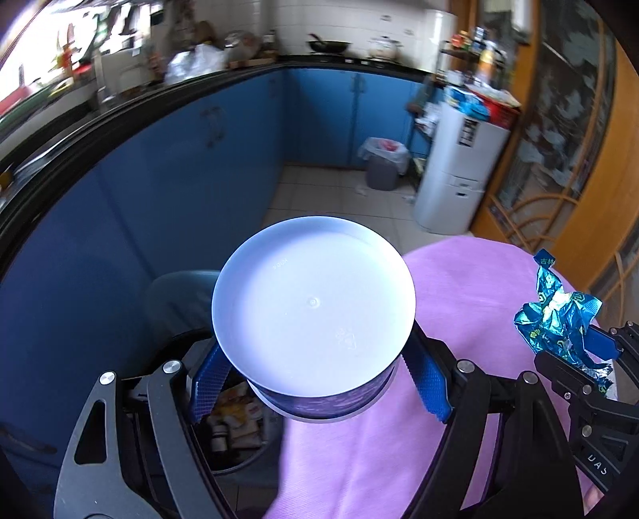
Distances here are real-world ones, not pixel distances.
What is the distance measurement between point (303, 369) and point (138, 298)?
392mm

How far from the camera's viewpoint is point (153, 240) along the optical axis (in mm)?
364

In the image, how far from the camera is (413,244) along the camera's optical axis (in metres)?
1.265

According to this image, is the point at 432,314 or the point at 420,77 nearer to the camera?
the point at 432,314

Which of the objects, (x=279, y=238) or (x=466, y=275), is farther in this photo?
(x=466, y=275)

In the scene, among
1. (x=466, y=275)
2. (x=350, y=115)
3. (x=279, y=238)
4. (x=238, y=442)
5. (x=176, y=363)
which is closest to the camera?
(x=176, y=363)

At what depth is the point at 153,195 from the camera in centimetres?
34.8

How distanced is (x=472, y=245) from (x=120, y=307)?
0.550 meters

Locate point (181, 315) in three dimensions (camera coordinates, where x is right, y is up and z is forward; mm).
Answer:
(-226, -96, 357)

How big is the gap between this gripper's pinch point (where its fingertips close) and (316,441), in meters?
0.125

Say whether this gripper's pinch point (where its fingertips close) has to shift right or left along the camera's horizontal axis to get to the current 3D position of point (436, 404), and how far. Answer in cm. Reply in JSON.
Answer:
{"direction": "right", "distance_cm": 4.0}

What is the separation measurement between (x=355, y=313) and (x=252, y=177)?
1.001 metres

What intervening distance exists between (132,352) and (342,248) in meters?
0.405

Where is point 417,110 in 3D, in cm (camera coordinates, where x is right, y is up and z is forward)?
(63.4, 94.3, 127.9)

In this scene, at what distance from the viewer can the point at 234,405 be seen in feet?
1.405

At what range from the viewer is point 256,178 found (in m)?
1.040

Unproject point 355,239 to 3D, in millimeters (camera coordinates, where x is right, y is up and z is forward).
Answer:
(14, 7, 93)

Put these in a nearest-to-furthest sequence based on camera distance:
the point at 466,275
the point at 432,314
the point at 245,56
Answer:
1. the point at 432,314
2. the point at 466,275
3. the point at 245,56

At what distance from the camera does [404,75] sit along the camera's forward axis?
119.9cm

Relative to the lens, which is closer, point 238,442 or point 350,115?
point 238,442

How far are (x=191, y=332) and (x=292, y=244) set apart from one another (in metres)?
0.317

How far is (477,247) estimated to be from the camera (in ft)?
1.075

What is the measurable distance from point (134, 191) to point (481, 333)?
20.25 inches

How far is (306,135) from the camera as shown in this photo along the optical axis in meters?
1.562

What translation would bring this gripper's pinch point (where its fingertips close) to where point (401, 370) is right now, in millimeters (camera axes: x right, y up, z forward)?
(80, -73, 79)

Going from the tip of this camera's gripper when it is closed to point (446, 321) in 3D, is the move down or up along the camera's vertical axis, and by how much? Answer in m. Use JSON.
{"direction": "down", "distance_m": 0.036}

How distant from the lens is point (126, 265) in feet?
0.963
